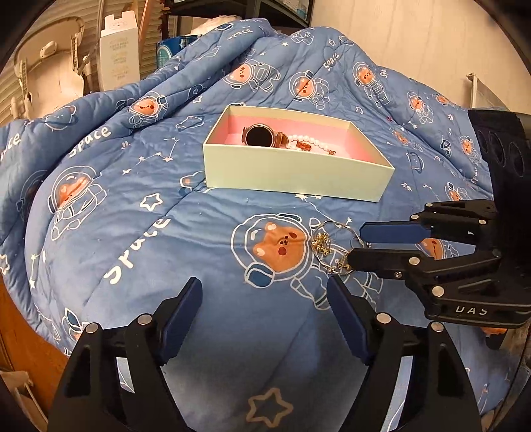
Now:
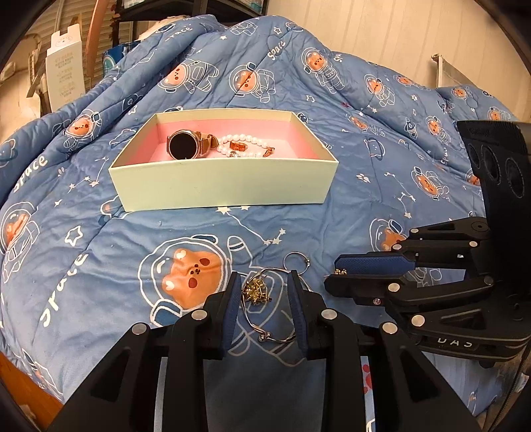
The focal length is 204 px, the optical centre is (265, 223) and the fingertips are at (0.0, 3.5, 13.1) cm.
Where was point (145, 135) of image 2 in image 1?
[223, 123]
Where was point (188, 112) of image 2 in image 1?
[258, 108]
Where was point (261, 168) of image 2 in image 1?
[332, 165]
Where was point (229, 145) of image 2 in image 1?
[296, 143]
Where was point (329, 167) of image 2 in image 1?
[386, 172]
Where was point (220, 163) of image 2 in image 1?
[301, 155]
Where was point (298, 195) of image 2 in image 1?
[359, 192]
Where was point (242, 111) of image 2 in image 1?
[306, 115]
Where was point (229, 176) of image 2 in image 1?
[307, 168]
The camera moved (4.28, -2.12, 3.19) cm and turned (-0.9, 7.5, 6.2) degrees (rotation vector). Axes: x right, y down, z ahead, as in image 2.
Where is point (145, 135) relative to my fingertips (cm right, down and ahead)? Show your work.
Same point in image 1: (223, 123)
Lens distortion: too large to triangulate
Depth by eye ≈ 19.5 cm
Right of the camera ≈ -14.2 cm
Down from the camera ≈ -10.4 cm
Offset = (right, down, depth) - fingertips = (-14.2, -10.4, 19.5) - (0.0, 3.5, 13.1) = (-14.2, -13.9, 6.4) cm
Between the fingers? no
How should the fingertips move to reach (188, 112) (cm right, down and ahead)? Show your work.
Same point in image 1: (258, 108)
Lens distortion: too large to triangulate
Depth by eye ≈ 23.2 cm
Right of the camera ≈ -10.4 cm
Down from the camera ≈ -15.1 cm
Offset = (right, down, depth) - fingertips = (-10.4, -15.1, 23.2) - (0.0, 3.5, 13.1) = (-10.4, -18.6, 10.1) cm
Between the fingers? no
